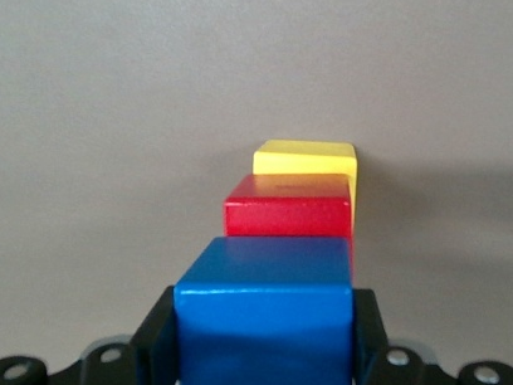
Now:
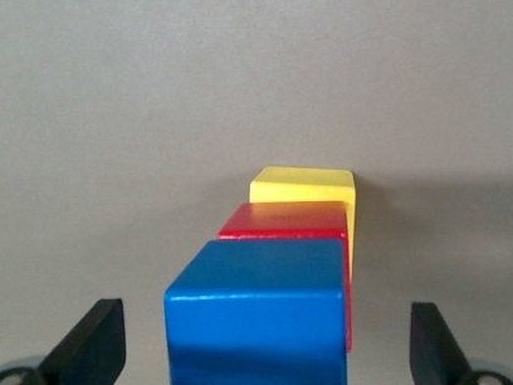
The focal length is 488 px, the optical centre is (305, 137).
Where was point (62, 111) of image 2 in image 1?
[67, 84]
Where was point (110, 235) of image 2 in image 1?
[114, 207]
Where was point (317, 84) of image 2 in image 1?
[319, 58]
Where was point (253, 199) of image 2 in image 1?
[256, 170]
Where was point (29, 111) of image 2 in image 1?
[34, 84]
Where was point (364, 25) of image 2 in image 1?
[366, 0]
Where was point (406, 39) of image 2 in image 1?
[408, 14]
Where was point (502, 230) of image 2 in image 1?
[499, 203]
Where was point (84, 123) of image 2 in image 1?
[89, 96]
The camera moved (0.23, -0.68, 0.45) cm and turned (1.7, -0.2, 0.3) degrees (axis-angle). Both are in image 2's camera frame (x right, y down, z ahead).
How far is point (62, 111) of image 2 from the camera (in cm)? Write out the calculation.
Match in image 1: (67, 84)
Lens distortion: small
With the camera's turn undone = (67, 84) rotated by (-1.7, 0.2, -0.3) degrees = (70, 100)
Shift in y = 100 - 111 = -11 px
Pixels from centre = 100 - 137 = -37 px
Depth = (focal length · move down - pixels from centre · move ahead) / shift = (488 · (-0.68) - (-37) · 0.45) / (-11) = (-331.84 - (-16.65)) / (-11) = -315.19 / (-11) = 28.7 cm
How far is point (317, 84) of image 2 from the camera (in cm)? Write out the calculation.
Match in image 1: (319, 58)
Lens distortion: small
With the camera's turn undone = (319, 58) rotated by (-1.7, 0.2, -0.3) degrees = (320, 73)
Shift in y = 73 - 84 = -11 px
Pixels from centre = 73 - 137 = -64 px
Depth = (focal length · move down - pixels from centre · move ahead) / shift = (488 · (-0.68) - (-64) · 0.45) / (-11) = (-331.84 - (-28.8)) / (-11) = -303.04 / (-11) = 27.5 cm
